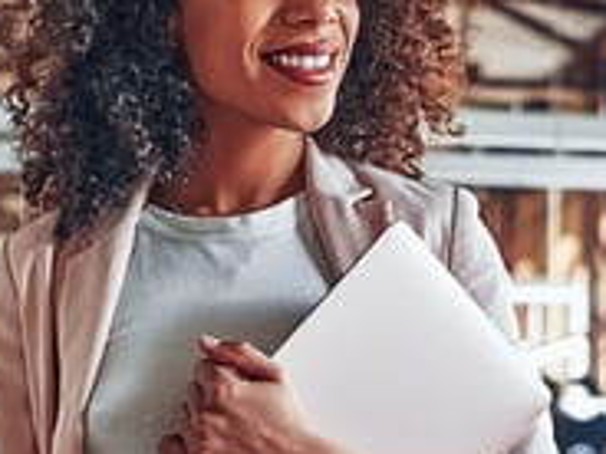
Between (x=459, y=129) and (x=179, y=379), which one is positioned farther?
(x=459, y=129)

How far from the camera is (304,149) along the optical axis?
121 cm

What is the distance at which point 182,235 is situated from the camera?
1186 mm

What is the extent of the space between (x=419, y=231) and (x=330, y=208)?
0.16 feet

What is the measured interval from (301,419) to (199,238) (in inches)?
6.5

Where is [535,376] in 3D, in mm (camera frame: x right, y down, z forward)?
(120, 78, 1127)

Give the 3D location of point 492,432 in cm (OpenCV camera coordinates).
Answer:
(10, 11, 112)

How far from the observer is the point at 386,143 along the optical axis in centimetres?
127

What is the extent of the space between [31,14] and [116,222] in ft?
0.64

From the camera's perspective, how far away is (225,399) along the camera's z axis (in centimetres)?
105

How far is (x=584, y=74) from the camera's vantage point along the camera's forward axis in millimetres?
16977

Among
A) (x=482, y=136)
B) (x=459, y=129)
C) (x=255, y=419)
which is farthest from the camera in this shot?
(x=482, y=136)

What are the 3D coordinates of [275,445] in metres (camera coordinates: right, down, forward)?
(-0.01, 0.11, 1.05)

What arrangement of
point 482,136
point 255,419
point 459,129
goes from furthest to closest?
point 482,136
point 459,129
point 255,419

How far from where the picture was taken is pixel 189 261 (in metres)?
1.18

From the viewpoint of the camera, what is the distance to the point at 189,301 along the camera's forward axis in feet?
3.81

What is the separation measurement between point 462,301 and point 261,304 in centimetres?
11

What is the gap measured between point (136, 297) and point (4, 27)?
0.87 ft

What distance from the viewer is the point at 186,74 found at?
4.00 ft

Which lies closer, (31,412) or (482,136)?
(31,412)

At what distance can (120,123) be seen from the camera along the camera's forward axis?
1.20m

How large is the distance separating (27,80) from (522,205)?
18.9m

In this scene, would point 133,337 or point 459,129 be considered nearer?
point 133,337
